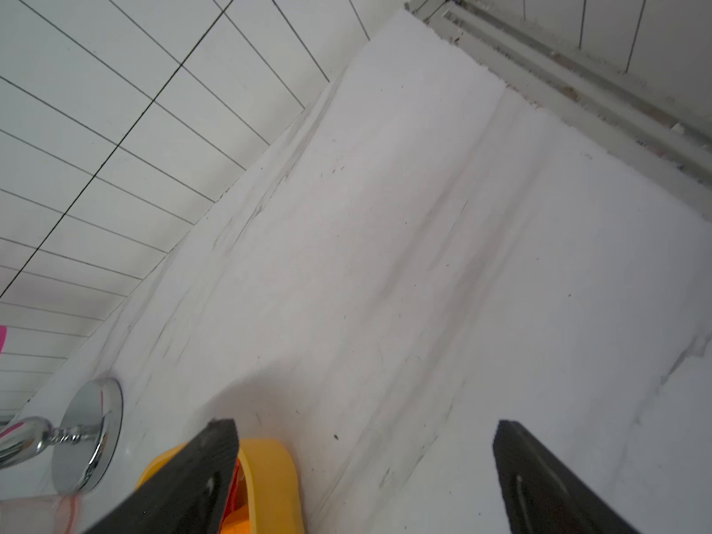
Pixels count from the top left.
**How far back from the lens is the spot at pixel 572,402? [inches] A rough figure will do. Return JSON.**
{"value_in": 7}

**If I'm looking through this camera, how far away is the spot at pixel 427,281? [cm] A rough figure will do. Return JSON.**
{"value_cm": 26}

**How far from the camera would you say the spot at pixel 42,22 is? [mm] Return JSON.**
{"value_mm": 320}

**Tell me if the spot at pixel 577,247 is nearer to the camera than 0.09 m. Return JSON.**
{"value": false}

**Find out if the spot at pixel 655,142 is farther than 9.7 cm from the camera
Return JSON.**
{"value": true}

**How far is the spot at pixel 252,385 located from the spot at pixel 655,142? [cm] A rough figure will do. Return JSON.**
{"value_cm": 42}

